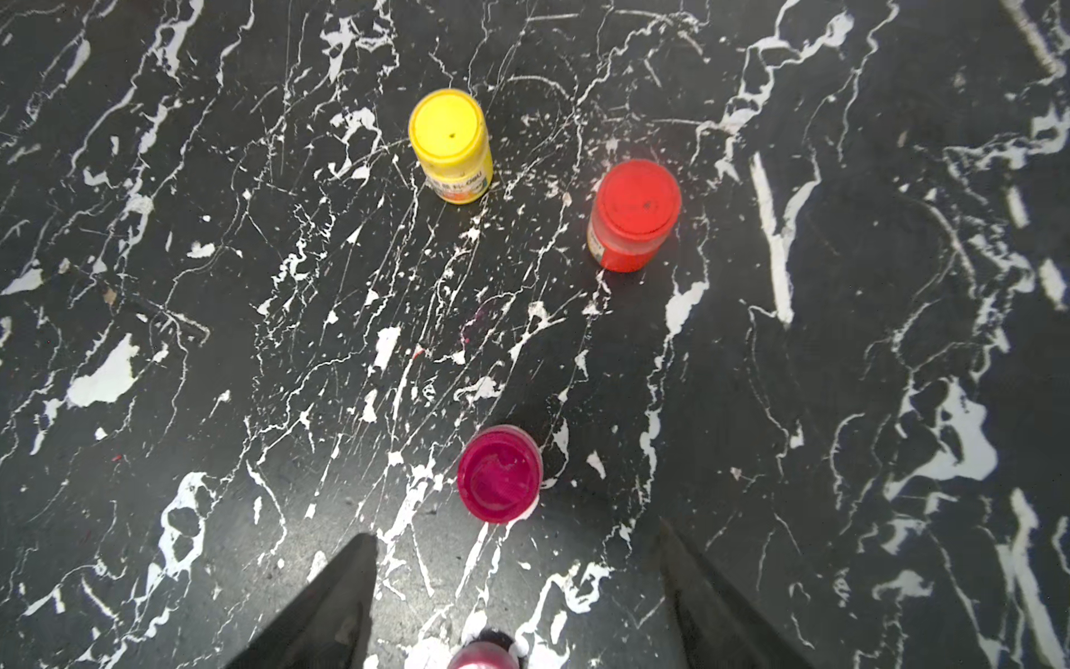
<question>Measure the straight-line distance from the small yellow paint jar @ 447,126 to the lid @ 637,200. Measure in mm.</question>
<answer>85 millimeters</answer>
<question>Width of the small yellow paint jar @ 447,126 please. Measure in mm.</question>
<answer>31 millimeters</answer>
<question>Estimate depth: the lid @ 637,200. Measure in mm.</question>
<answer>149 millimeters</answer>
<question>Let me know the depth of the small yellow paint jar @ 447,126. Measure in mm.</question>
<answer>159 millimeters</answer>
<question>Please work out how wide the lid @ 637,200 is. Measure in mm.</question>
<answer>32 millimeters</answer>
